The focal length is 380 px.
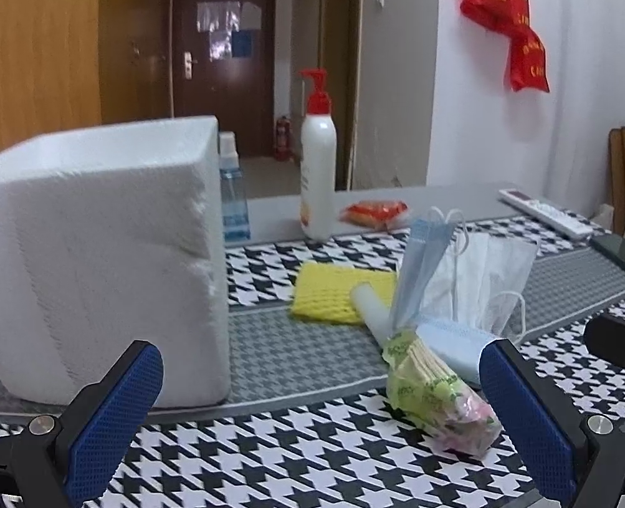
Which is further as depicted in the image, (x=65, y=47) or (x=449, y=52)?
(x=449, y=52)

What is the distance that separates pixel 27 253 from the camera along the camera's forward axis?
6.32 inches

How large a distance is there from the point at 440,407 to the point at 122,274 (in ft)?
0.625

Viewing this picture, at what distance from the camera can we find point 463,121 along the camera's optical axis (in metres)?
1.436

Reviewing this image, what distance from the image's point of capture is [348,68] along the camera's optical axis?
254.5 centimetres

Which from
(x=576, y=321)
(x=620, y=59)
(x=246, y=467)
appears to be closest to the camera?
(x=246, y=467)

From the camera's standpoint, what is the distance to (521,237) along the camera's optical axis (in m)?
0.479

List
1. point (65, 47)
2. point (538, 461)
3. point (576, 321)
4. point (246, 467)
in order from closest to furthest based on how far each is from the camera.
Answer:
1. point (538, 461)
2. point (246, 467)
3. point (576, 321)
4. point (65, 47)

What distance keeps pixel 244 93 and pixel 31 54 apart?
2.753 m

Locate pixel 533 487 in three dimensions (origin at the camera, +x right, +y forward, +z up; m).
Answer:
(0.129, 0.169, -0.141)

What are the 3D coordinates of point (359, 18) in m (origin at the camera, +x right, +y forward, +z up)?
(0.264, 1.884, 1.342)

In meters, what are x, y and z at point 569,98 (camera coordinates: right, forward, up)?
(1.309, 1.514, 0.771)

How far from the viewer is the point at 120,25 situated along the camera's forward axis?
52.06 inches

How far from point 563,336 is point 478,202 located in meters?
0.353

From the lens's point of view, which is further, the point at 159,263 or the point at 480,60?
the point at 480,60

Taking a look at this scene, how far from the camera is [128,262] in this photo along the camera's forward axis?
177 millimetres

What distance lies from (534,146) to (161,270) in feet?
6.189

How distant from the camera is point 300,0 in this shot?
115.55 inches

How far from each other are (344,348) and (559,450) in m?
0.235

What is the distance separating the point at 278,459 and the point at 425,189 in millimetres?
543

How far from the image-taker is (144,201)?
166 mm

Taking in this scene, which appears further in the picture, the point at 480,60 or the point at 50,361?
the point at 480,60

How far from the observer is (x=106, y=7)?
1.085 m
